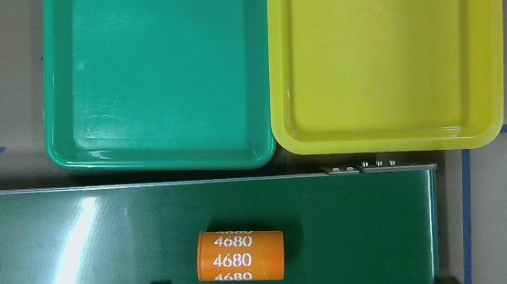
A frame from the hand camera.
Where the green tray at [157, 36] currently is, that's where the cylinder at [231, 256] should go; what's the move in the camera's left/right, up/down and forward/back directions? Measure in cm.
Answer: 9 centimeters to the left, 23 centimeters up, 8 centimeters forward
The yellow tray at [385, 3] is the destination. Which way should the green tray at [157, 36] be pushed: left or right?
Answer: right
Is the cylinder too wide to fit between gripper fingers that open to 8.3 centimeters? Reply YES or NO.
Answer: NO
